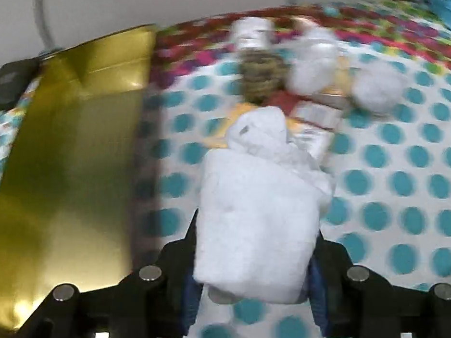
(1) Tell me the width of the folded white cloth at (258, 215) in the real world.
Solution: 4.1 centimetres
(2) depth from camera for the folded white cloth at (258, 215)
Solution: 9.2 centimetres
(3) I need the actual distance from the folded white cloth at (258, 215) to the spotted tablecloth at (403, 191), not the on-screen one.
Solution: 17.6 centimetres
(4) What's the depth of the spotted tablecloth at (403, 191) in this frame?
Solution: 21.9 centimetres
